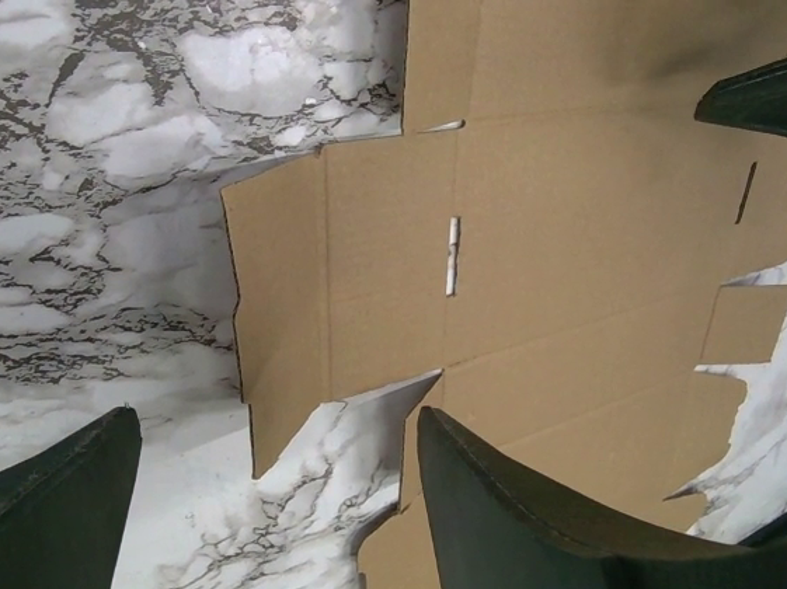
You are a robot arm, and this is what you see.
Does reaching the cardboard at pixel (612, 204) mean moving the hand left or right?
Right, no doubt.
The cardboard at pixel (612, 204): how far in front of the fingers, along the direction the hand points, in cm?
Estimated 12.2 cm.
